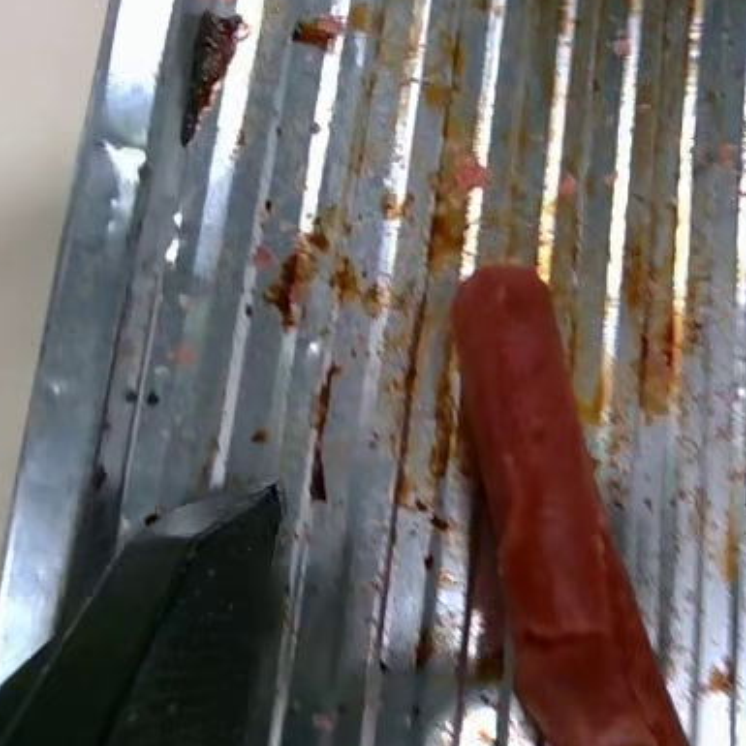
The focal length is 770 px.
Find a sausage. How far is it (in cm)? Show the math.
Pixel: (588, 683)
Endpoints: (508, 613), (626, 576)
Apparent span = √((626 − 508)² + (613 − 576)²) = 124 px
Actual span ≈ 2.0 cm
Distance = focal length × actual span / apparent span = 770 × 2.0 / 124 = 12.4 cm
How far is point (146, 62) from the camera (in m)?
0.12
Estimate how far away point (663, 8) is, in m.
0.16
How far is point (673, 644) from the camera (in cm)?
13.7
